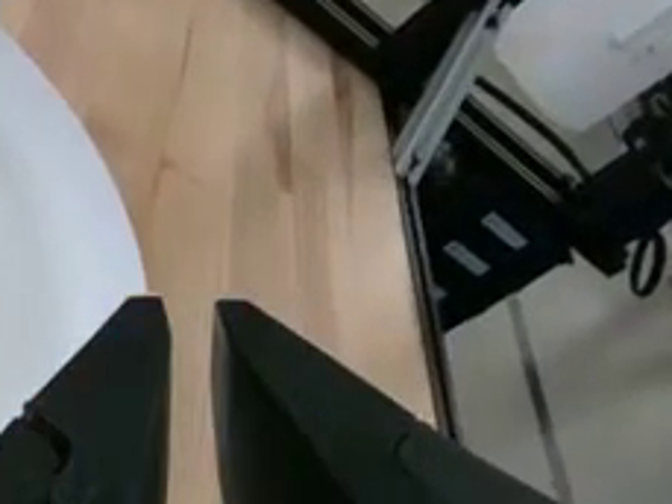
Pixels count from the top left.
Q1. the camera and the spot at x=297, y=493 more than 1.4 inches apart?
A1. Yes

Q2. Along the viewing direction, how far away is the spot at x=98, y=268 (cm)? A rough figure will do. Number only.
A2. 34

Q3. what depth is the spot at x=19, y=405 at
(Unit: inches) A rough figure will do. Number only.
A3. 11

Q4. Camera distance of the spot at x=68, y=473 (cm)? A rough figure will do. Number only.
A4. 6

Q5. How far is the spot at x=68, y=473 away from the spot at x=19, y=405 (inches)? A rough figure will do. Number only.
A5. 10

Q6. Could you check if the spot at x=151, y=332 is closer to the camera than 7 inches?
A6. Yes

